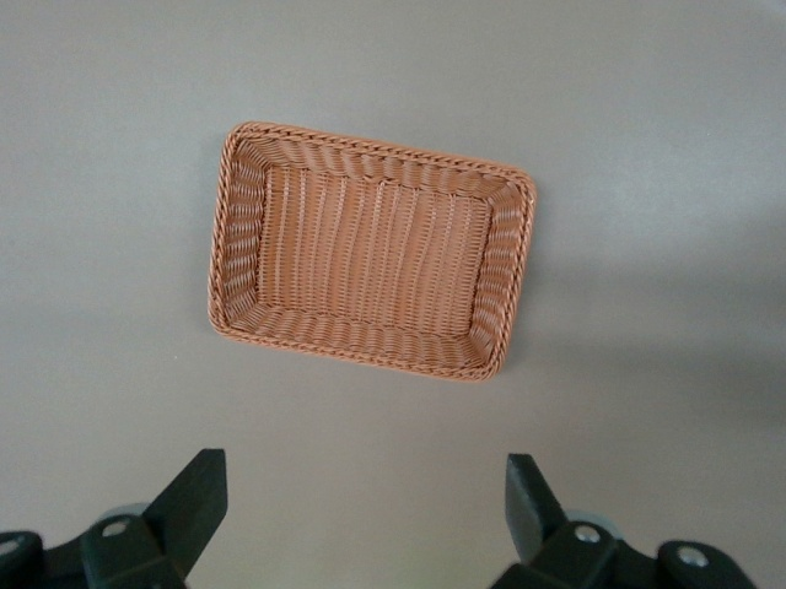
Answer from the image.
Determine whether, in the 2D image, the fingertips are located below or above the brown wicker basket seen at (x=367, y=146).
below
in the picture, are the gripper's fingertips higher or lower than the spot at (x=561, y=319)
lower
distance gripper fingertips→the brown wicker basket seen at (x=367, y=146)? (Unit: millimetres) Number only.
416
